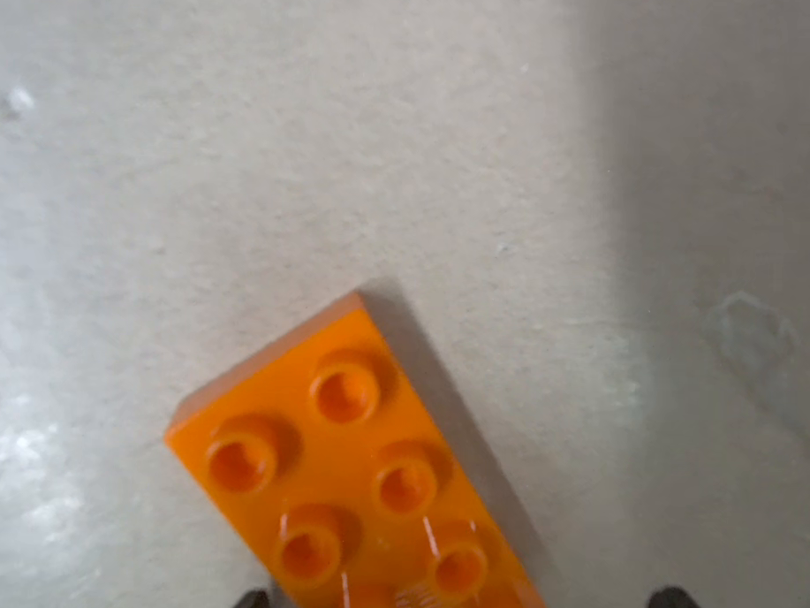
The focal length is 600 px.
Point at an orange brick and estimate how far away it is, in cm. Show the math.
Location: (310, 444)
Opposite edges: (277, 582), (460, 466)
Size in pixels = sqrt((460 - 277)^2 + (582 - 466)^2) = 217 px
Real size ≈ 3.1 cm
Distance from the camera = focal length * real size / size in pixels = 600 * 3.1 / 217 = 8.6 cm
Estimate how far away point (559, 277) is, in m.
0.101
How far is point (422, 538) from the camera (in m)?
0.093
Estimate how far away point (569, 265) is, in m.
0.101
